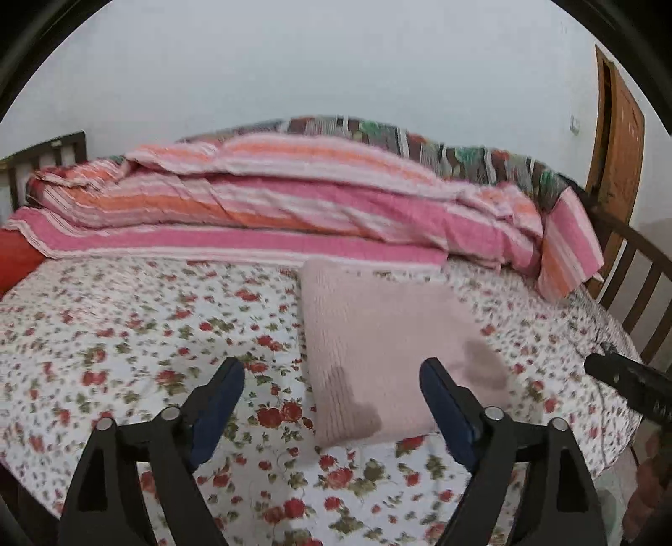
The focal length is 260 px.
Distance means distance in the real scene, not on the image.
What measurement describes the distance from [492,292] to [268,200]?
50.6cm

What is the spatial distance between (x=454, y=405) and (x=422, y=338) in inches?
7.51

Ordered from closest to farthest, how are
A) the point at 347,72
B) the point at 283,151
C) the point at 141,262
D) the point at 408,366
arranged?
the point at 408,366 → the point at 141,262 → the point at 283,151 → the point at 347,72

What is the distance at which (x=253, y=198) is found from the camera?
47.1 cm

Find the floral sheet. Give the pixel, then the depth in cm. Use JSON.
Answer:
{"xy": [126, 328], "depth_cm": 26.2}

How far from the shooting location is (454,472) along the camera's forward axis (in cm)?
18.0

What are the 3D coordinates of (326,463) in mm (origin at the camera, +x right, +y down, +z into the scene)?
(-4, 145, 185)

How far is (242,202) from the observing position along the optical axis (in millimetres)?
471

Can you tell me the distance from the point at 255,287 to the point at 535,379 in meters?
0.445

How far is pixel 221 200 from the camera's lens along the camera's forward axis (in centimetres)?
46.2

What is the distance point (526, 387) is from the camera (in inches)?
9.95

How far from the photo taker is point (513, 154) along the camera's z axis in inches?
21.01

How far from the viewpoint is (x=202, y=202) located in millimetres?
457

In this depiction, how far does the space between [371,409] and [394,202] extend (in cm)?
42.0

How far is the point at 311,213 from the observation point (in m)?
0.495

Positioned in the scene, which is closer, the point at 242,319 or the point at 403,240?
the point at 242,319

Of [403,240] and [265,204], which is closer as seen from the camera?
[265,204]

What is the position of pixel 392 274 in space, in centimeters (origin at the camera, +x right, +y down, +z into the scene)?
(11.2, -3.2, 47.6)

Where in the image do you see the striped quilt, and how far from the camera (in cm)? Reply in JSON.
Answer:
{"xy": [294, 210], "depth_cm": 48.8}
